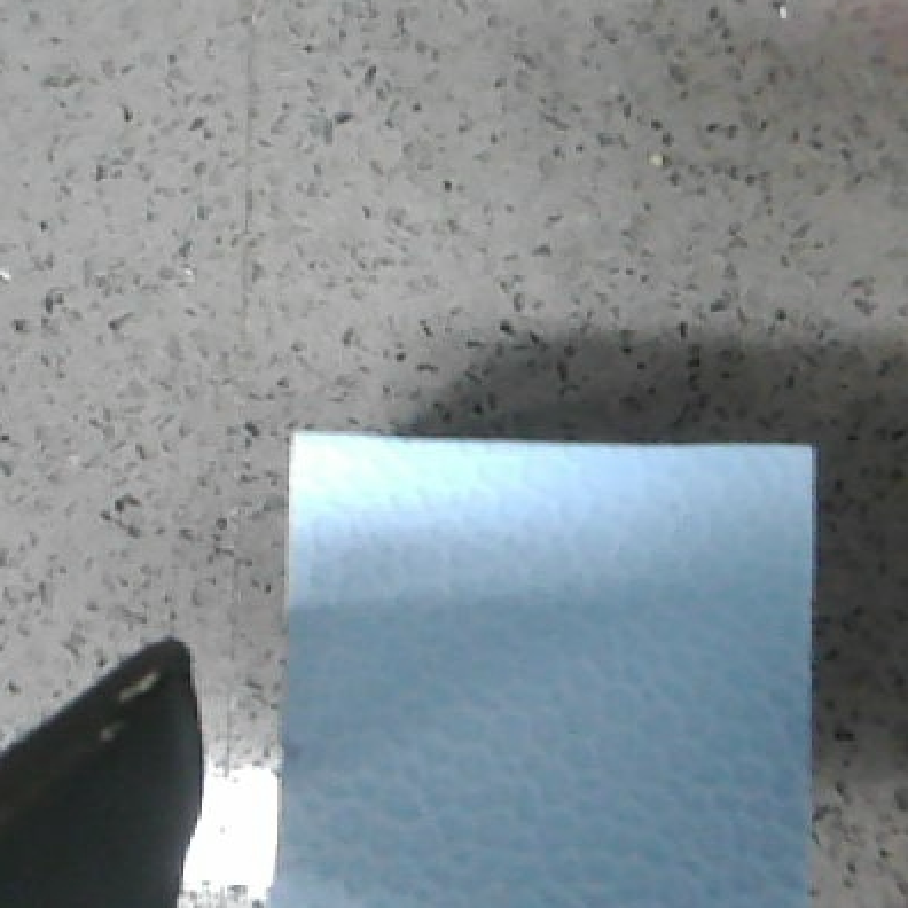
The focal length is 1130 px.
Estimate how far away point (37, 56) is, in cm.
19.1
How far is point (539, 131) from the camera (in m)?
0.19
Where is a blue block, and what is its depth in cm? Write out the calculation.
Pixel: (549, 721)
Opposite edges: (288, 703), (809, 716)
Apparent size = sqrt((809 - 288)^2 + (716 - 703)^2) = 521 px
True size ≈ 5.8 cm
Distance = focal length * true size / apparent size = 1130 * 5.8 / 521 = 12.6 cm
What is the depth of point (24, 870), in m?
0.08
